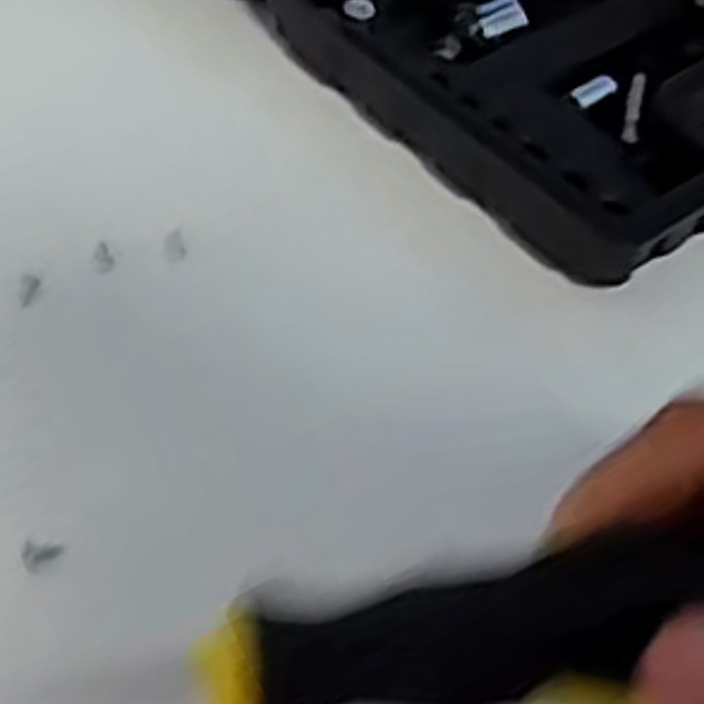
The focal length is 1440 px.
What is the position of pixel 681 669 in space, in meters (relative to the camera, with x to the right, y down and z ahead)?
(0.045, 0.044, 0.206)

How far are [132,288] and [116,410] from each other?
46mm

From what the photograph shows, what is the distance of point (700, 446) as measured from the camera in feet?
0.749

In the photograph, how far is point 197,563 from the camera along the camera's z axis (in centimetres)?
34.9

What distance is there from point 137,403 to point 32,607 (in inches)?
2.56

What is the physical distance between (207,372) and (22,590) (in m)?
0.080

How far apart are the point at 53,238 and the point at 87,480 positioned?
8.8 centimetres

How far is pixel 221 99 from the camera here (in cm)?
48.8

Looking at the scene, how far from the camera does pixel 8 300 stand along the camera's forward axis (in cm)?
40.4

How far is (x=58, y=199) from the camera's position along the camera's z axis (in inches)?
17.15

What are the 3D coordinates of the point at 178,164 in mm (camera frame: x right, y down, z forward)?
(-56, -61, 460)

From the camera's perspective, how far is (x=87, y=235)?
0.423 metres

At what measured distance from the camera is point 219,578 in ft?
1.135

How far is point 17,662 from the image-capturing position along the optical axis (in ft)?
1.095

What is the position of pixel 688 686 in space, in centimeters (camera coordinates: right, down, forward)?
(4.6, 4.6, 20.6)

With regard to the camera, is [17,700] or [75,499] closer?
[17,700]

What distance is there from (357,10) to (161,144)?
7.9 cm

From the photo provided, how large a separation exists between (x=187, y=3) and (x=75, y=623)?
0.869 feet

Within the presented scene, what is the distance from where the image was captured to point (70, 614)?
342mm

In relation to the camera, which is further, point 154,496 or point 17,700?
point 154,496
